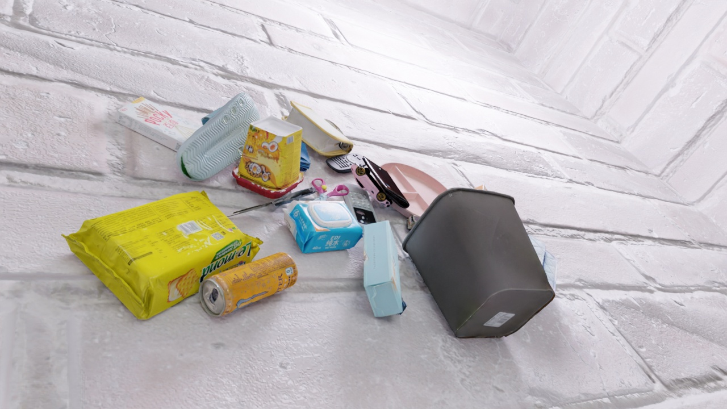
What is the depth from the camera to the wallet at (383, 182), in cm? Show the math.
Edges: (365, 157), (402, 208)
True size parallel to the image plane ~ 13.8 cm
Apparent size = sqrt((402 - 365)**2 + (208 - 157)**2) = 63 px
Focal length ~ 520 px
Distance = focal length * true size / apparent size = 520 * 13.8 / 63 = 113.9 cm
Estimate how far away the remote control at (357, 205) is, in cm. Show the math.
Edges: (345, 182), (366, 224)
True size parallel to the image plane ~ 9.9 cm
Apparent size = sqrt((366 - 345)**2 + (224 - 182)**2) = 47 px
Distance = focal length * true size / apparent size = 520 * 9.9 / 47 = 109.5 cm
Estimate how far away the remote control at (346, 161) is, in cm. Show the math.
Edges: (327, 165), (363, 157)
True size parallel to the image plane ~ 8.6 cm
Apparent size = sqrt((363 - 327)**2 + (165 - 157)**2) = 37 px
Distance = focal length * true size / apparent size = 520 * 8.6 / 37 = 120.9 cm
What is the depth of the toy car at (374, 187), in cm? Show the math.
Edges: (354, 164), (385, 206)
True size parallel to the image plane ~ 11.5 cm
Apparent size = sqrt((385 - 354)**2 + (206 - 164)**2) = 52 px
Distance = focal length * true size / apparent size = 520 * 11.5 / 52 = 115.0 cm
